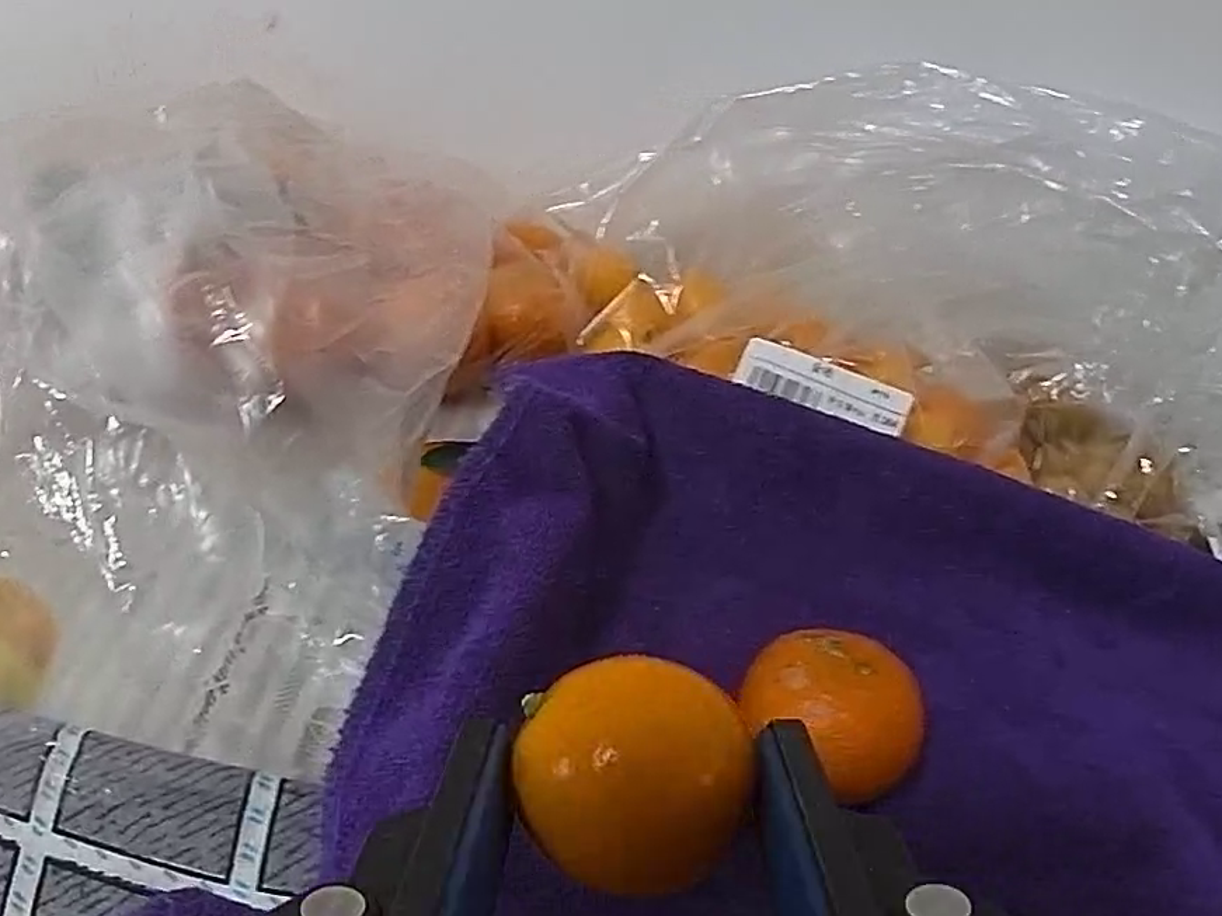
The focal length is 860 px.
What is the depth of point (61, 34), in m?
0.29
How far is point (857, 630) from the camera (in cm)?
22.8
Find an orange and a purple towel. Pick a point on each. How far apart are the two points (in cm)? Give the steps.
Orange: at (633, 762), depth ~ 10.3 cm
Purple towel: at (1148, 724), depth ~ 22.4 cm
Gap in the image plane ~ 16.0 cm
Depth gap = 22.4 - 10.3 = 12.1 cm
Straight-line distance = sqrt(gap in the image plane**2 + depth gap**2) = sqrt(16.0**2 + 12.1**2) = 20.1 cm
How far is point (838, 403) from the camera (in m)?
0.27
